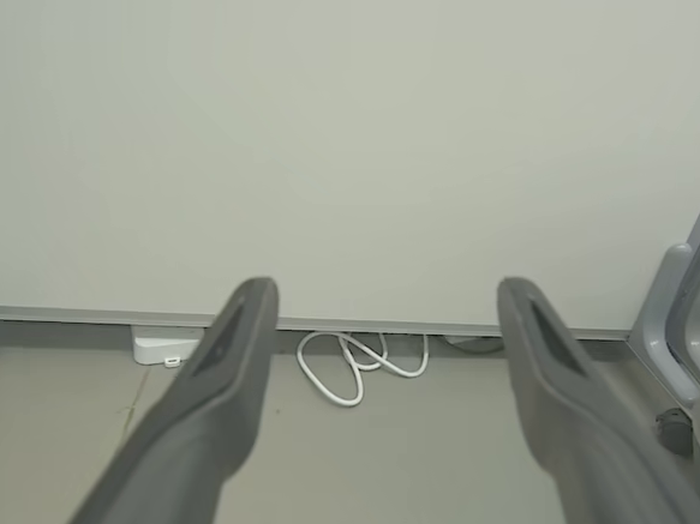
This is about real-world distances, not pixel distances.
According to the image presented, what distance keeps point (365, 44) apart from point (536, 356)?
61.1 cm

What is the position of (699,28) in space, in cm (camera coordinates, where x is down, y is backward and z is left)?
(-27.9, -64.7, -41.5)

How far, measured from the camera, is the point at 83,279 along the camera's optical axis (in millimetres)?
760

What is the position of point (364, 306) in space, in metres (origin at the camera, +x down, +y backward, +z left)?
(0.062, -0.817, -0.023)

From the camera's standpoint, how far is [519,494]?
27.48 inches

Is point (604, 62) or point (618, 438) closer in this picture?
point (618, 438)

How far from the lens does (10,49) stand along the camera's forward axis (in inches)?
24.16

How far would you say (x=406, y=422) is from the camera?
0.781 metres

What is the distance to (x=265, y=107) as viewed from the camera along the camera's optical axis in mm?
663

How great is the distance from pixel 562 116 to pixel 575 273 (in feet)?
0.797

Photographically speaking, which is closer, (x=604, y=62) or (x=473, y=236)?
(x=604, y=62)

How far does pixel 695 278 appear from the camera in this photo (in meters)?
0.849

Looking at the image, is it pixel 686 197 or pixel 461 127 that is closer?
pixel 461 127

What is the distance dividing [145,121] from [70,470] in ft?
1.283

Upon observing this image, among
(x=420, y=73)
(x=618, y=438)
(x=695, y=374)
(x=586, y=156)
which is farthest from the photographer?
(x=695, y=374)

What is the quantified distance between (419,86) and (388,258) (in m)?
0.230

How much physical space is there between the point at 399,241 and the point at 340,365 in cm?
21.6

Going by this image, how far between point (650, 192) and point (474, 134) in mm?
271

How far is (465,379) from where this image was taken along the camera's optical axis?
865 mm

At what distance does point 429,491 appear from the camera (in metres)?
0.689

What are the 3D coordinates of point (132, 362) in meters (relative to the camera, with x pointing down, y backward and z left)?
(0.136, -0.822, 0.290)

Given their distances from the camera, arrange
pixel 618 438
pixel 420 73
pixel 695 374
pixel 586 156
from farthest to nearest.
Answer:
pixel 695 374, pixel 586 156, pixel 420 73, pixel 618 438

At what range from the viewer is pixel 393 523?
648 millimetres
